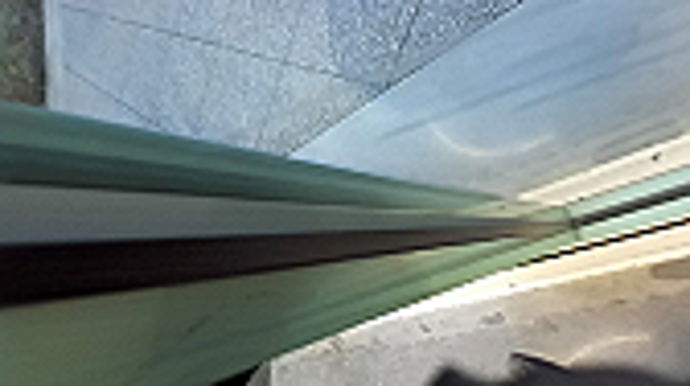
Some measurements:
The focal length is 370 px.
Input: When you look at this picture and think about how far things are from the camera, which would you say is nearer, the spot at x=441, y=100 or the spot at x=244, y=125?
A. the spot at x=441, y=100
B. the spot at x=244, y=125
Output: A
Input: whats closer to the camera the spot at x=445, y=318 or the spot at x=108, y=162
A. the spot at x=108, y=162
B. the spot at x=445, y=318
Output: A
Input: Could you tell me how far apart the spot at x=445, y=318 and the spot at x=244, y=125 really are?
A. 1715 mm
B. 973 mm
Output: B
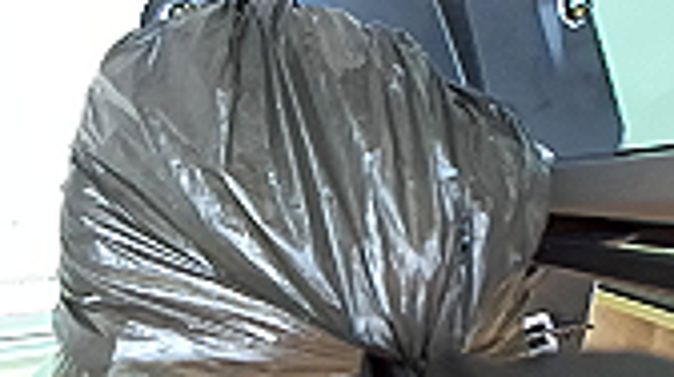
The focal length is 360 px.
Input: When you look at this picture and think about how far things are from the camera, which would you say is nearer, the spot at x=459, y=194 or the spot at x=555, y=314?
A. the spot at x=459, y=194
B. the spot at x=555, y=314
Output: A
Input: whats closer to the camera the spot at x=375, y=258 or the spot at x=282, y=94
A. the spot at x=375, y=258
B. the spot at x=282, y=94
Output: A
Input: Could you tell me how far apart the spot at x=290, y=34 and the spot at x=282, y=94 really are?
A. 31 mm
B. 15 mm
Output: A
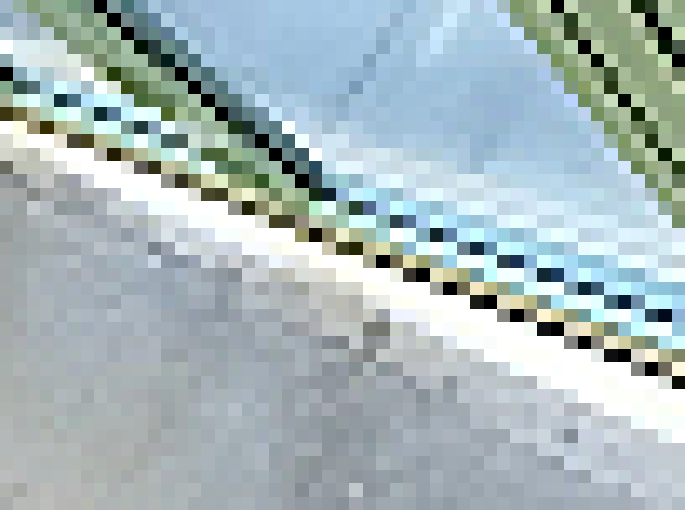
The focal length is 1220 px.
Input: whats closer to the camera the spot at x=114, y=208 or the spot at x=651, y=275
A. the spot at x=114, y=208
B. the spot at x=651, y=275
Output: B
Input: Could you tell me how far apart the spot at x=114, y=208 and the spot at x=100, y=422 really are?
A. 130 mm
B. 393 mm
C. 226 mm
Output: B
